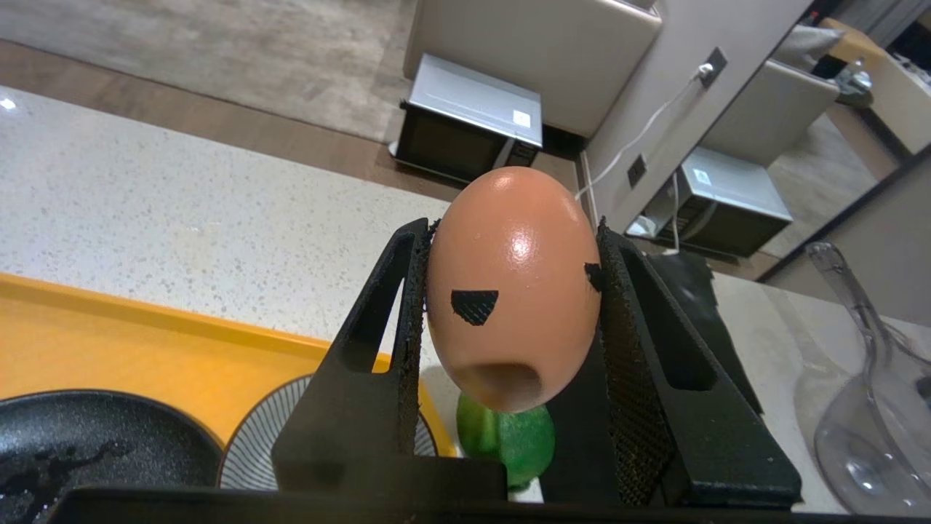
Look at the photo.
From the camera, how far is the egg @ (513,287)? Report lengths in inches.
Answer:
approximately 3.6 in
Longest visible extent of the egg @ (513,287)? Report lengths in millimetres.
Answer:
approximately 56 mm
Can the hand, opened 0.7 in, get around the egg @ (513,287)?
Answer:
no
